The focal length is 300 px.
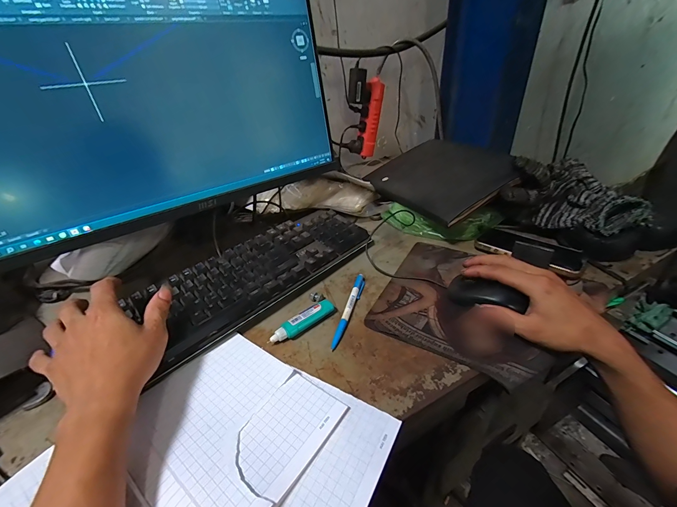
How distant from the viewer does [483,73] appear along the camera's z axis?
0.855 m

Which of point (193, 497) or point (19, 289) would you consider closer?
point (193, 497)

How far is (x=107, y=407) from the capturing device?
9.47 inches

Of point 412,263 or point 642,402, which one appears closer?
point 642,402

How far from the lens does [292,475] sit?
0.248 m

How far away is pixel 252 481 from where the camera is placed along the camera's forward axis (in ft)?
0.802

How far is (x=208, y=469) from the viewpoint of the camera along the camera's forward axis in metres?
0.252

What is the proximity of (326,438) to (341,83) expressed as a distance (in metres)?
0.858

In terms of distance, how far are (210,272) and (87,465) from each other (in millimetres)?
251

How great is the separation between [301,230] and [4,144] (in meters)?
0.362

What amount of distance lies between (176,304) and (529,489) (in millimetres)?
594

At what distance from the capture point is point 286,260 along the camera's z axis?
1.511 feet

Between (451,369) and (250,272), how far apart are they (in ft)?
0.955

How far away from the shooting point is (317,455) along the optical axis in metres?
0.265

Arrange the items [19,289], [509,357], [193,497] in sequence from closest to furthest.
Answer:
1. [193,497]
2. [509,357]
3. [19,289]

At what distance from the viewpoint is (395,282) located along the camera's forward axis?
0.451 meters

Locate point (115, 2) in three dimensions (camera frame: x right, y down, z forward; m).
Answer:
(-0.255, -0.287, 0.346)

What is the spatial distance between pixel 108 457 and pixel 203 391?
0.327 feet

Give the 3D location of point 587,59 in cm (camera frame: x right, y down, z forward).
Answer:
(103.5, -80.5, 125.6)

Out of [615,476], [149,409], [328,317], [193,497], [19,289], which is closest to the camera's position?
[193,497]

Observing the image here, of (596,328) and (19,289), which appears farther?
(19,289)

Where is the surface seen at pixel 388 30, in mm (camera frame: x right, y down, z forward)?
(144, -643, 871)

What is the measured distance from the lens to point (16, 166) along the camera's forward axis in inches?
13.31
